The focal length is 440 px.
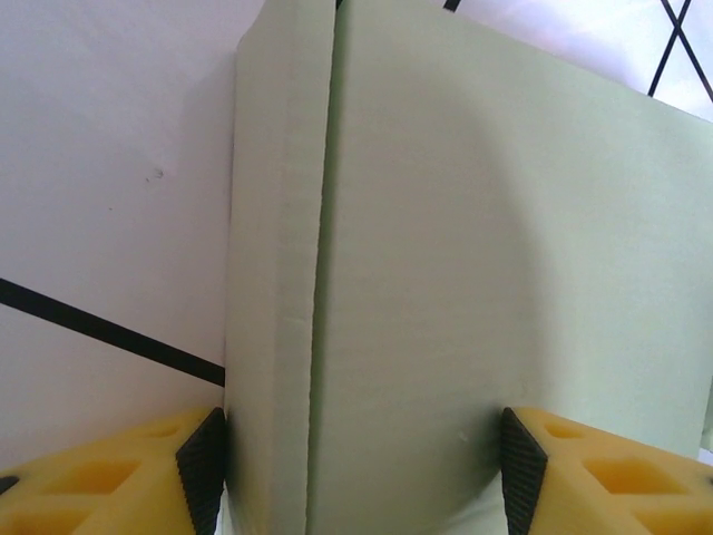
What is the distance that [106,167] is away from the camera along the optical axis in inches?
3.24

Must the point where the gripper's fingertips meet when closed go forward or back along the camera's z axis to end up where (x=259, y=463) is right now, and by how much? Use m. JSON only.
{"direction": "back", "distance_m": 0.025}

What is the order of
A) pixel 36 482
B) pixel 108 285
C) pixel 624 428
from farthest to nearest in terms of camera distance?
pixel 624 428 > pixel 108 285 > pixel 36 482

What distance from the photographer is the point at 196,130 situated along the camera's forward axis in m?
0.090

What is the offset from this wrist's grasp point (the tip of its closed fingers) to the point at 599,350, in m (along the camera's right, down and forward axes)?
(0.056, -0.015, 0.008)

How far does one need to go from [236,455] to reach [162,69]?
3.04 inches

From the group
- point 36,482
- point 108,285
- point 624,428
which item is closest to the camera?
point 36,482

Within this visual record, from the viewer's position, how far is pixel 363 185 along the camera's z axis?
67mm

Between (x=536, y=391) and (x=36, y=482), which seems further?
(x=536, y=391)

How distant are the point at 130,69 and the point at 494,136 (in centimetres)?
6.9

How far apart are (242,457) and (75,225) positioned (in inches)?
2.10

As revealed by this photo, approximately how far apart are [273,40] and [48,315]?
63mm

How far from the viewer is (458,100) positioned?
73mm

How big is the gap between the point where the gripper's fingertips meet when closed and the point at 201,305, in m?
0.043

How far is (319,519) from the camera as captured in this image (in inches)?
2.87

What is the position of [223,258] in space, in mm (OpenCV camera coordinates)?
(-28, -3, 95)

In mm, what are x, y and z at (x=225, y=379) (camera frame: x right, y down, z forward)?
(-28, 23, 94)

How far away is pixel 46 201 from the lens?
78mm

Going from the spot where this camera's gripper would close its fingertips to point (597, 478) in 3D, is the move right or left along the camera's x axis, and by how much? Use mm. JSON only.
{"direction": "right", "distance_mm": 38}

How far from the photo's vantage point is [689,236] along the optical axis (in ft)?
0.380

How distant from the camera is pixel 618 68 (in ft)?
0.540

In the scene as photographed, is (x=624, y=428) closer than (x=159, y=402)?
No

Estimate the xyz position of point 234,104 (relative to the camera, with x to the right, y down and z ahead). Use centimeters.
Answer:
(-2.6, -3.5, 9.3)

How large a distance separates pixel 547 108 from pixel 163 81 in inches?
2.95

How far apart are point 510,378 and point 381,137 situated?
54mm

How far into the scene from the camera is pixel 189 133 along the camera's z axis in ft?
0.294
